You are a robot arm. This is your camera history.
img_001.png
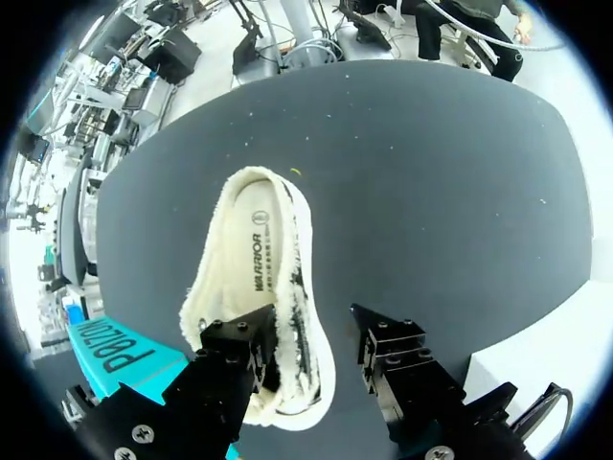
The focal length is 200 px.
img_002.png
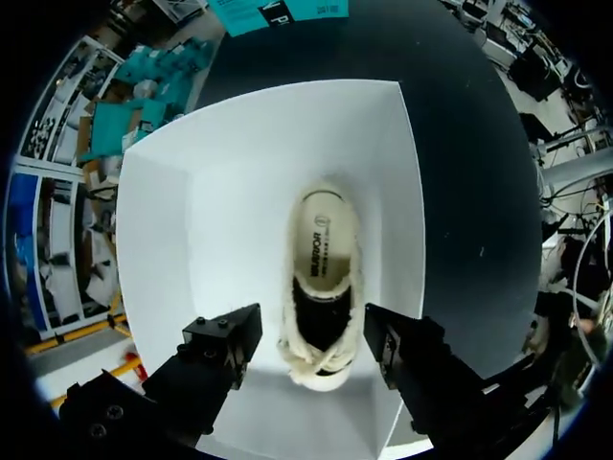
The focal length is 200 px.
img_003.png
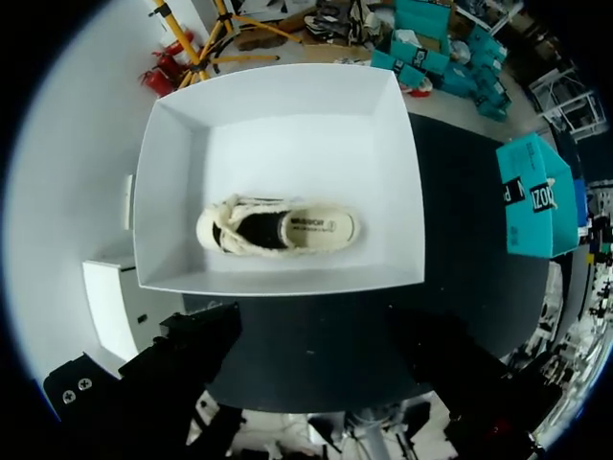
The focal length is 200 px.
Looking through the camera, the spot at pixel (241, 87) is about 23.6 cm away.
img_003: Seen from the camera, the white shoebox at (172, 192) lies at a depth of 29.8 cm.
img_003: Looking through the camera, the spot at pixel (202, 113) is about 28.3 cm away.
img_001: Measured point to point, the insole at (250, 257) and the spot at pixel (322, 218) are 7.3 cm apart.
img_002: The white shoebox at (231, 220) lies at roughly 27.1 cm from the camera.
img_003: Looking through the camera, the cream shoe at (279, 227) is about 26.5 cm away.
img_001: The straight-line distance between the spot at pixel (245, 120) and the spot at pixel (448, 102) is 24.7 cm.
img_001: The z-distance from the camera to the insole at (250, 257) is 16.0 cm.
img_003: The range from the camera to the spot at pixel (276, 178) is 34.0 cm.
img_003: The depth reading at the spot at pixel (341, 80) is 23.2 cm.
